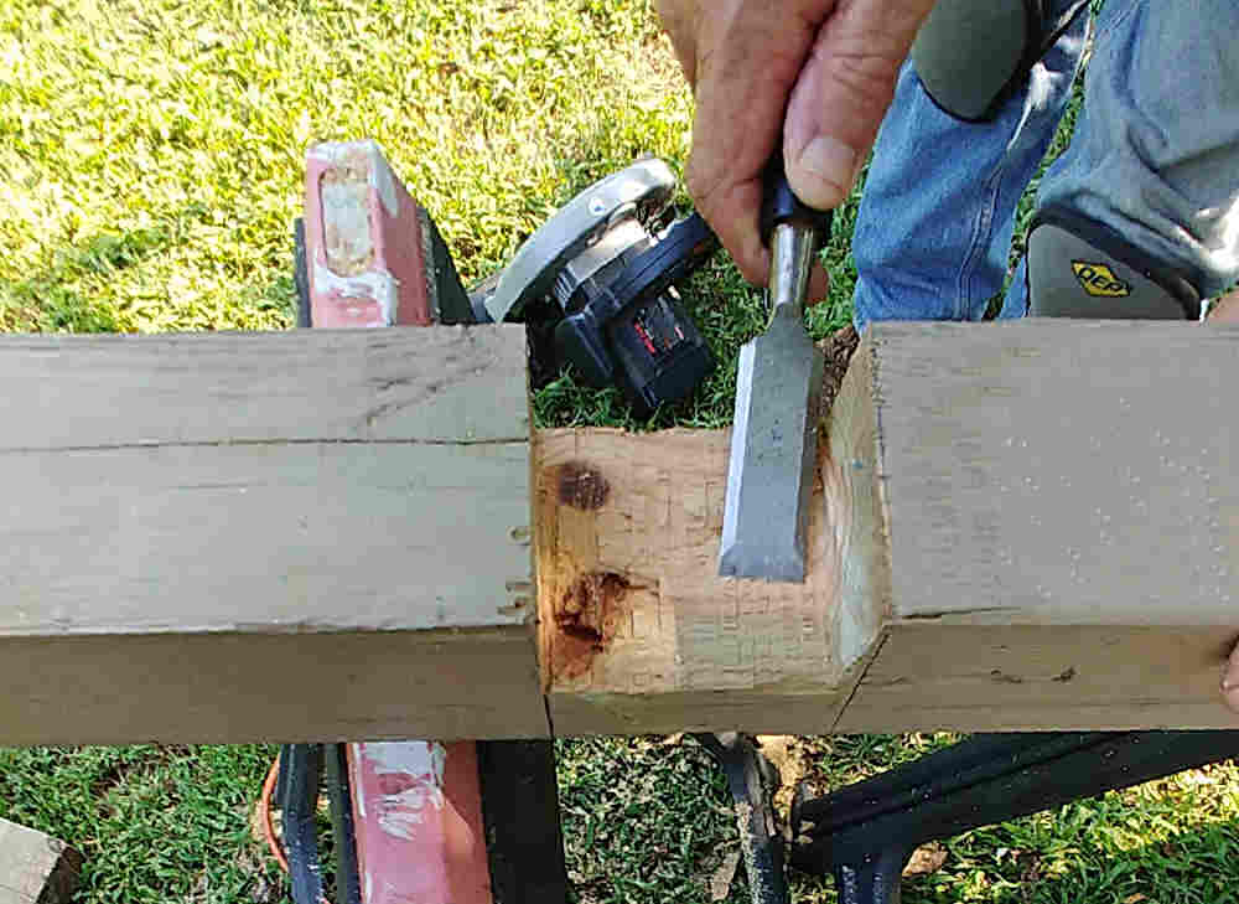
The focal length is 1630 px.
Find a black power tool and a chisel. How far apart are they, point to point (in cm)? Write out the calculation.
Black power tool: pixel (610, 290), depth ≈ 151.8 cm
Chisel: pixel (774, 402), depth ≈ 70.0 cm
Difference across the image ≈ 14.9 cm
Depth difference = 151.8 - 70.0 = 81.8 cm
Distance = √(difference across the image² + depth difference²) = √(14.9² + 81.8²) = 83.1 cm
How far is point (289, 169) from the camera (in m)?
1.796
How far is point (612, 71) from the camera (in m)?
1.884
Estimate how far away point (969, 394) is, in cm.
63.9
